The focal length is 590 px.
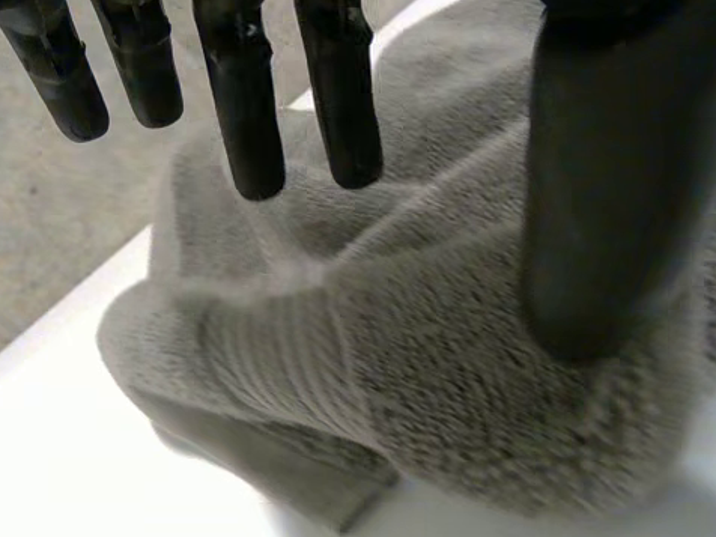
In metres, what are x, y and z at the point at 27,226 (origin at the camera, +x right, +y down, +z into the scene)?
(-0.336, -0.043, 0.585)

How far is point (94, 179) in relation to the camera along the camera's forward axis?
0.608 metres

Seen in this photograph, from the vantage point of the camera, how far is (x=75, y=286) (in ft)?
2.005

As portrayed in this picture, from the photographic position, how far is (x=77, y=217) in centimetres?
60.6

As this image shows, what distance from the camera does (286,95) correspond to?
693mm

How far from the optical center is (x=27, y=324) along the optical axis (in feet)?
1.958

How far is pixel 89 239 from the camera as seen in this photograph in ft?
2.016

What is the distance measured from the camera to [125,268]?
56.7cm

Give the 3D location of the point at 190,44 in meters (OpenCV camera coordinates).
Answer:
(-0.180, -0.240, 0.633)

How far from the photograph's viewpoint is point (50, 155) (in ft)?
1.920

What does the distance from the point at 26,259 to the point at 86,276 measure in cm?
6.0

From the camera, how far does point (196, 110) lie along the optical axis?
64.7cm

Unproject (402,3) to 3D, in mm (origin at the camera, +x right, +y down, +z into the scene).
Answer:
(54, -327, 742)

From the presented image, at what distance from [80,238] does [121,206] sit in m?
0.054
